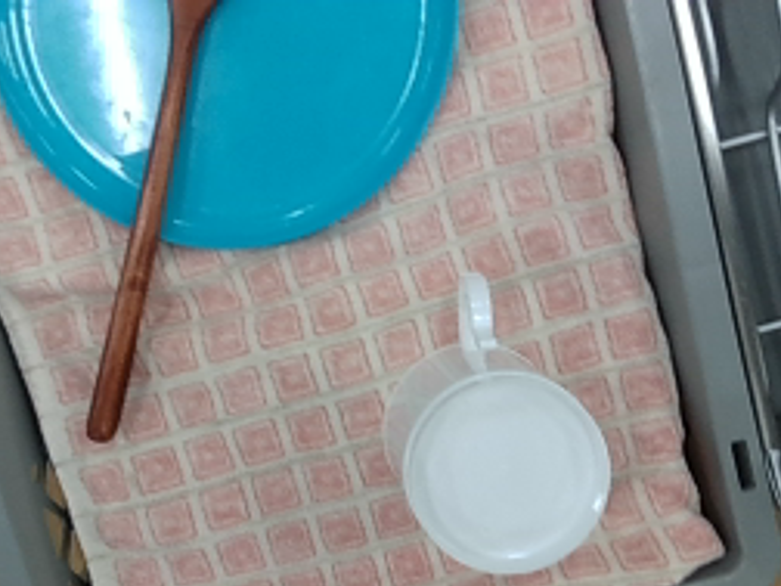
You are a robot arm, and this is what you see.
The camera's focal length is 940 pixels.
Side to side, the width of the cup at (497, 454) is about 6 cm.
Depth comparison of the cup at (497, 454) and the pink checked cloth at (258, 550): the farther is the pink checked cloth.
